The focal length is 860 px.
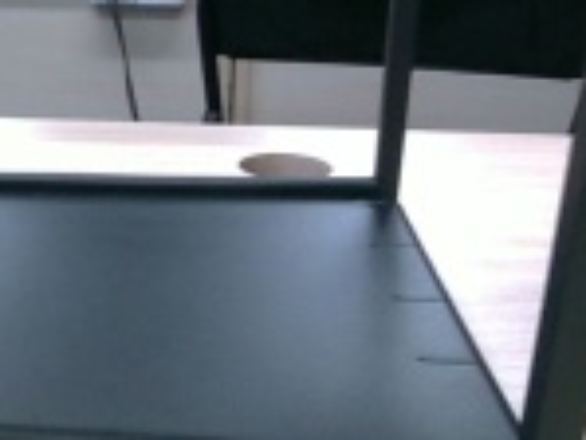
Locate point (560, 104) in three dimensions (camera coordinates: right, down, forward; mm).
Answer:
(446, -200, 1566)

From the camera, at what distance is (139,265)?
34.6 centimetres

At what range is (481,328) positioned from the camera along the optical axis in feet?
1.177

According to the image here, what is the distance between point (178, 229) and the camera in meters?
0.385

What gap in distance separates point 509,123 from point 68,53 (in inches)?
31.50

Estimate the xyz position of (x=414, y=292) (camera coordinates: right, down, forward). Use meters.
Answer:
(0.044, 0.028, 0.342)

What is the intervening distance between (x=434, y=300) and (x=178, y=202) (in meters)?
0.139

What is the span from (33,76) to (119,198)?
1257 millimetres

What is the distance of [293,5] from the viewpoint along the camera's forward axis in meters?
0.972

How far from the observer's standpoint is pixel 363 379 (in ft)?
0.916

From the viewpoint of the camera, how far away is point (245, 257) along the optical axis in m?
0.364

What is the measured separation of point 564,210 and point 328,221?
201mm

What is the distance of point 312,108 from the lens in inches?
61.42

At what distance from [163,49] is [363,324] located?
1332 mm

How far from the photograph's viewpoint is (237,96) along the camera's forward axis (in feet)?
5.072

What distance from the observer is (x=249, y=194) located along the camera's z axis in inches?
17.00

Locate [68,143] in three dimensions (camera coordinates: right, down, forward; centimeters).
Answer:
(-14.5, -4.9, 53.6)

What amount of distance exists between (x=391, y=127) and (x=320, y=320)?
0.487ft
